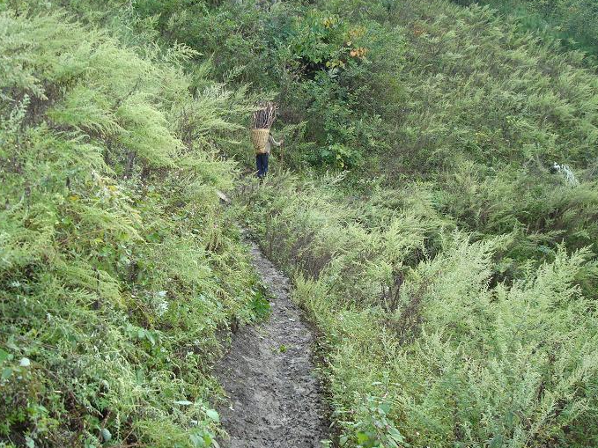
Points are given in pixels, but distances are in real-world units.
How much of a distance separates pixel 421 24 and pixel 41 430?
1753 cm

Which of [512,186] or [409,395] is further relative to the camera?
[512,186]

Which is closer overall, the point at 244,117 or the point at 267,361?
the point at 267,361

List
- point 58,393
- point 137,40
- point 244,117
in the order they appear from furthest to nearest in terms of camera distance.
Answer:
point 244,117 > point 137,40 > point 58,393

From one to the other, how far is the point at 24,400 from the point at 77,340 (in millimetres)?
549

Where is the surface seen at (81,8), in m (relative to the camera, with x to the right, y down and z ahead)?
(-4.06, -4.03, 10.40)

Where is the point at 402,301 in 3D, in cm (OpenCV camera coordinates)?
(125, 93, 664)

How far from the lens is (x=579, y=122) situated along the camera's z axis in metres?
16.9

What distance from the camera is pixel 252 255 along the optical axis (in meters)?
7.59

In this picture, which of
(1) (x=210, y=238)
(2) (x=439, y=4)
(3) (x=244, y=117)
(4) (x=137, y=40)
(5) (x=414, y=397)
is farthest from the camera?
(2) (x=439, y=4)

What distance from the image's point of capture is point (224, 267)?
601 centimetres

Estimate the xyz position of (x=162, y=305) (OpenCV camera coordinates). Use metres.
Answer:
(-1.04, 0.63, 4.30)

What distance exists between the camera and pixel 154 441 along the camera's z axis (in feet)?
11.4

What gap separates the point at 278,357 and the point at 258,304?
2.48 feet

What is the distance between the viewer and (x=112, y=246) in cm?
421

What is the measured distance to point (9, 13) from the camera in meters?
5.19

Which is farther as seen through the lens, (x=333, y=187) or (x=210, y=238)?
(x=333, y=187)

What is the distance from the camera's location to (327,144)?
1333 centimetres

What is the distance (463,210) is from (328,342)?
276 inches

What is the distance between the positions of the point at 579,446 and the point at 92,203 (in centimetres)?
412

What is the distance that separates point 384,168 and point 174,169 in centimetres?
799

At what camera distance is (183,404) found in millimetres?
3824

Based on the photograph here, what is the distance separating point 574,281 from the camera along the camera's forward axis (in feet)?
35.7
